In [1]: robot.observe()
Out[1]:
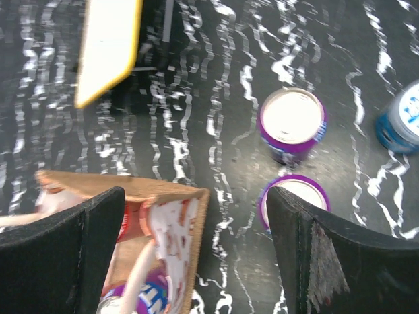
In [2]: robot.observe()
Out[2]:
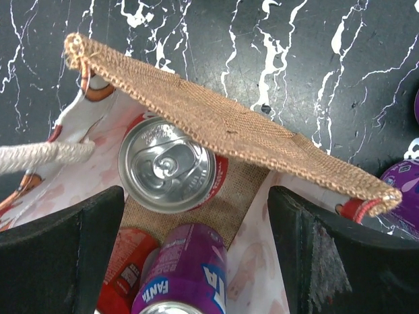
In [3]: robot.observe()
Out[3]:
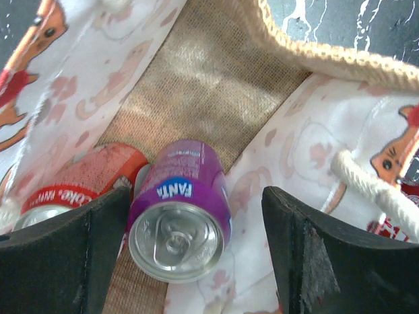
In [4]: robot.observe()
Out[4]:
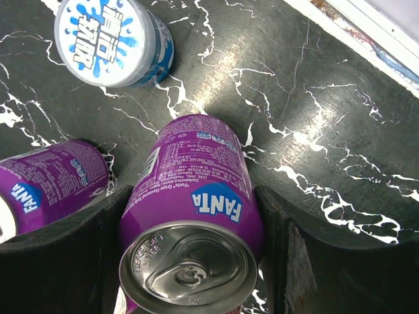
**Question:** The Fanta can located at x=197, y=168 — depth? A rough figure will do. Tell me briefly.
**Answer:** Somewhere near 11 cm.

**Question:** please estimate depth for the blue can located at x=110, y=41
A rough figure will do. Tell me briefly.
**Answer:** The blue can located at x=110, y=41 sits about 17 cm away.

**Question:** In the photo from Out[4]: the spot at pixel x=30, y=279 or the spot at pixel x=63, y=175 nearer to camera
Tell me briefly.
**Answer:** It looks like the spot at pixel x=30, y=279 is nearer.

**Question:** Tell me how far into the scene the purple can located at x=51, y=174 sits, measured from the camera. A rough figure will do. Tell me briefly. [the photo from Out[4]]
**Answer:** Depth: 20 cm.

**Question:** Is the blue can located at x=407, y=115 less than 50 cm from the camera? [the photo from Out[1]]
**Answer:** yes

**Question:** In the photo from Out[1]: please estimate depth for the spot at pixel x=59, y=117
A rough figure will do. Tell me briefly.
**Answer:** Around 47 cm.

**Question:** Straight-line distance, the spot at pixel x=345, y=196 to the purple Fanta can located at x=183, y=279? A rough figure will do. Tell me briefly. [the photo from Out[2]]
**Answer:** Roughly 12 cm in a straight line.

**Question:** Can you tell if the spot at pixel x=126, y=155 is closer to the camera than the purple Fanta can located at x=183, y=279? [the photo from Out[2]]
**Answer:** yes

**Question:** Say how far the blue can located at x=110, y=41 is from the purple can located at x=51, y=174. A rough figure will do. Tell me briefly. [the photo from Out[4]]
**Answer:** They're about 11 cm apart.

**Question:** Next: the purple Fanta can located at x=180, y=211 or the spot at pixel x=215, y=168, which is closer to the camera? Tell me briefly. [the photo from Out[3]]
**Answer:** The purple Fanta can located at x=180, y=211 is closer.

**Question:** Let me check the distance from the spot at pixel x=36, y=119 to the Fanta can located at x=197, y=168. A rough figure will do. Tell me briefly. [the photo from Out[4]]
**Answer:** Roughly 24 cm.

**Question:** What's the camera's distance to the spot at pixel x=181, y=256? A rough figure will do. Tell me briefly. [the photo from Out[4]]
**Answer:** Looks like 10 cm.

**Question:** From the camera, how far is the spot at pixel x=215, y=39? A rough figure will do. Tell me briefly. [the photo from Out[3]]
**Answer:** The depth is 22 cm.

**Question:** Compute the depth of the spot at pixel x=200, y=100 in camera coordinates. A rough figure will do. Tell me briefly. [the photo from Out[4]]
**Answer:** 24 cm, roughly.

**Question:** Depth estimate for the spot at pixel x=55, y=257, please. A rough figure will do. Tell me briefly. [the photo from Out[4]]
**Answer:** 7 cm, roughly.

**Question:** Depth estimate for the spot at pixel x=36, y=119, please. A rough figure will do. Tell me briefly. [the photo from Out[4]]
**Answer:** I'd say 27 cm.

